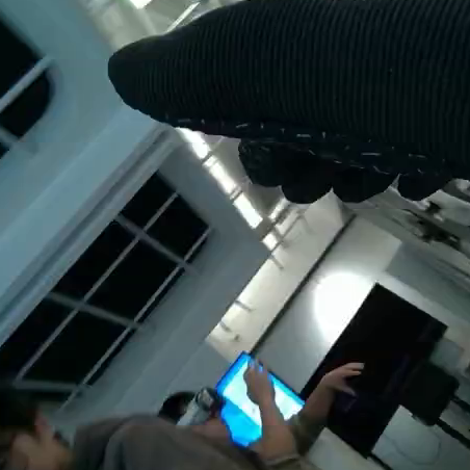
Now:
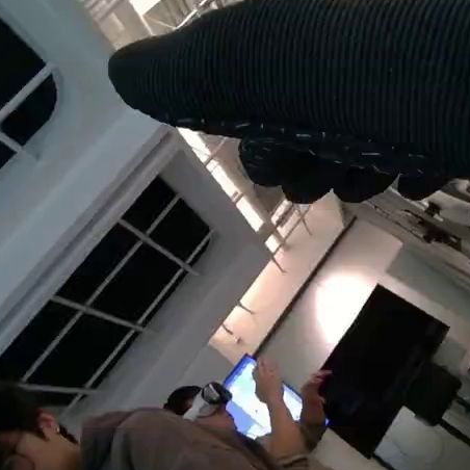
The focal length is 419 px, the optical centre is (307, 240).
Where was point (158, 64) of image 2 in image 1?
on the gripper
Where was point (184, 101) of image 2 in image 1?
on the gripper
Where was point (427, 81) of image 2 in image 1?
on the gripper
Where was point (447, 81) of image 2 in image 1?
on the gripper
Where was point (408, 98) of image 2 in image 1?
on the gripper
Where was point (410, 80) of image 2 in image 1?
on the gripper
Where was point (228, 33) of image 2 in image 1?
on the gripper
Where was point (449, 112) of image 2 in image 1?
on the gripper
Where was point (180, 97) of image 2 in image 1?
on the gripper
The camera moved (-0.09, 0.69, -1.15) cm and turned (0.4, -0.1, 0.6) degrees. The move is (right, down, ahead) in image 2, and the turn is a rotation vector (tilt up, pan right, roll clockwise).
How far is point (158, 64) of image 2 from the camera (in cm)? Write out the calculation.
Same point in image 1: it moves with the camera, so can't triangulate
Estimated depth ≈ 7.8 cm
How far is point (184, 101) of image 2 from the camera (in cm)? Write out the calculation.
Same point in image 1: it moves with the camera, so can't triangulate
Estimated depth ≈ 7.7 cm
